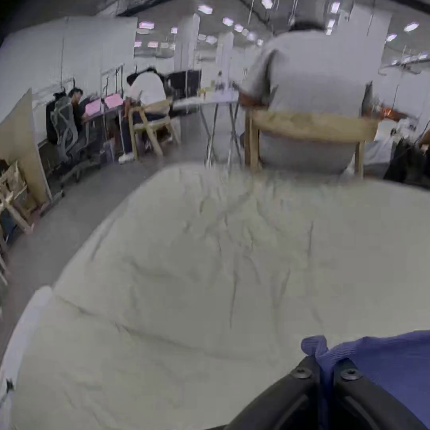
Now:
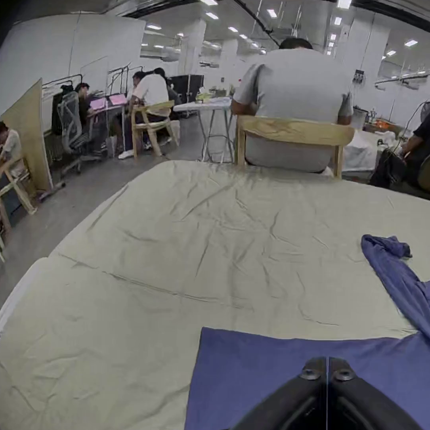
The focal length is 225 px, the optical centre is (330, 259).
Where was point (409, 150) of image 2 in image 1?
[427, 143]
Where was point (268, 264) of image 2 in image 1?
[313, 299]
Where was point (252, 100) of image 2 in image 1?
[264, 91]
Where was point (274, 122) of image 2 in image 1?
[291, 117]
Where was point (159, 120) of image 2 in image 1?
[158, 119]
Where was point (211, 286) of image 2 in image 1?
[250, 335]
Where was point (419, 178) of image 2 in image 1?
out of view
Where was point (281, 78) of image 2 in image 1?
[297, 66]
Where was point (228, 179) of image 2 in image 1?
[244, 186]
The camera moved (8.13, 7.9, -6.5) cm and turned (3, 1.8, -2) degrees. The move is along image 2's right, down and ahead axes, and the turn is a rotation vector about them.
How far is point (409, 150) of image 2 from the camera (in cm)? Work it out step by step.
Match in image 1: (427, 143)
Lens distortion: too large to triangulate
Estimated depth ≈ 141.5 cm
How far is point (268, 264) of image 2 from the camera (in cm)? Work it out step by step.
Match in image 1: (313, 299)
Lens distortion: small
Without the rotation = (313, 299) rotated by (-3, -1.8, 2) degrees = (304, 311)
Parallax in y = 311 − 264 = 47 px
Pixels from centre = 311 − 259 = 52 px
Depth = (focal length × move down − pixels from centre × move ahead) / parallax = (225 × 7.9 − 52 × (-6.5)) / 47 = (1777.5 − (-338)) / 47 = 2115.5 / 47 = 45.0 cm
